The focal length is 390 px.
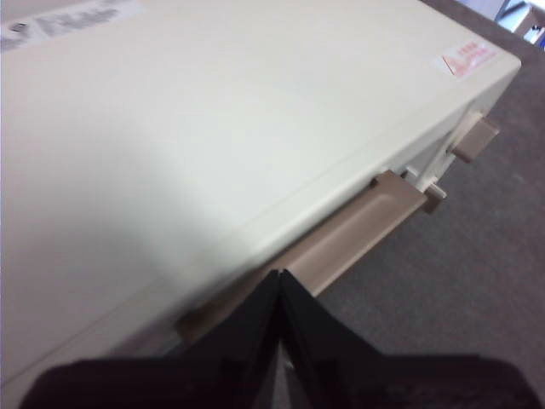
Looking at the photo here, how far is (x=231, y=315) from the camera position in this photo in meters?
0.097

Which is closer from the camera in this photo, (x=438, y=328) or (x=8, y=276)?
(x=8, y=276)

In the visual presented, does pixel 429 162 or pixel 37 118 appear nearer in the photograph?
pixel 37 118

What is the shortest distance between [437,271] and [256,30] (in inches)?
11.37

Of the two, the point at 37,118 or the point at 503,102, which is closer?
the point at 37,118

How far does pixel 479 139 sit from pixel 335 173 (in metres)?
0.162

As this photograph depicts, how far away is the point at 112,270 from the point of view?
145 mm

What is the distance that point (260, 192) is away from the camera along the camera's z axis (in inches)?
6.85

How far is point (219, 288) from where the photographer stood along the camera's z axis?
5.94 inches

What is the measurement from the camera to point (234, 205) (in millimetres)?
168

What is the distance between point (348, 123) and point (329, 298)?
205 mm

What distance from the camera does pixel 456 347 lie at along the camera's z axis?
0.350 metres

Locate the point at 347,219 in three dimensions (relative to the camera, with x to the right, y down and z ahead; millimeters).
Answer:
(33, 7, 187)

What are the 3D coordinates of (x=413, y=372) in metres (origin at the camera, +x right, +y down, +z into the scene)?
(0.019, 0.023, 0.054)

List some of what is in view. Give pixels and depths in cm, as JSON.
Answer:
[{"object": "beige bar handle", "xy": [341, 247], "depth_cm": 17.8}]

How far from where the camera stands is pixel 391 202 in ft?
0.645

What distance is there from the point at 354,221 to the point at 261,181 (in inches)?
1.94

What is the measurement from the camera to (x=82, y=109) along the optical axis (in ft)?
0.635
